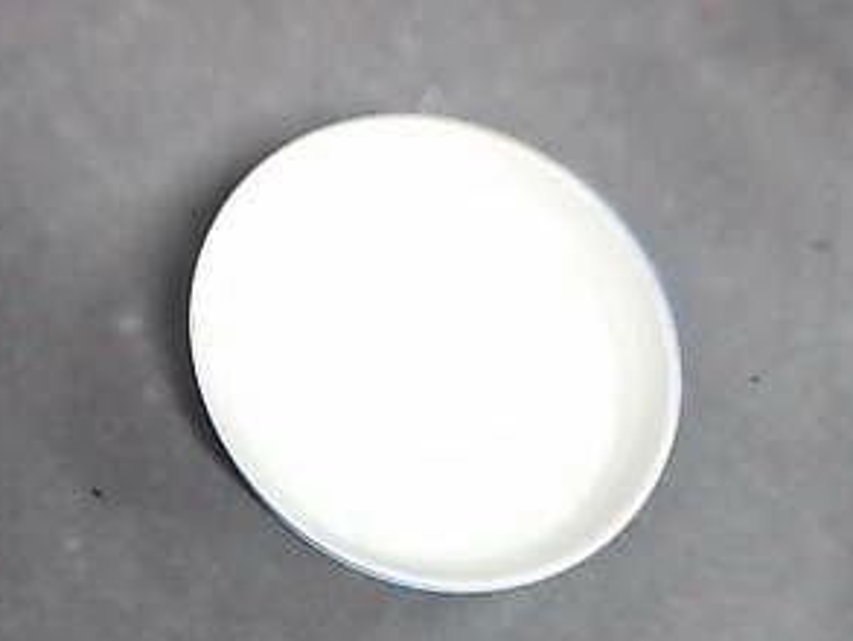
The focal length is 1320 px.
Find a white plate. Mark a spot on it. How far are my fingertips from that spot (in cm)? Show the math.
Where the fingertips would meet: at (454, 595), depth ≈ 12.3 cm
White plate: at (432, 327), depth ≈ 55.1 cm
Ahead = object depth − fingertip depth = 55.1 − 12.3 = 42.8 cm
Right of the fingertips ≈ -0.6 cm
Down from the fingertips ≈ -0.9 cm
Distance = √(ahead² + right² + down²) = √(42.8² + (-0.6)² + (-0.9)²) = 42.8 cm
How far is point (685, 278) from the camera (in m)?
0.602
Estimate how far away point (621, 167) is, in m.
0.618
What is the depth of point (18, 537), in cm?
48.3
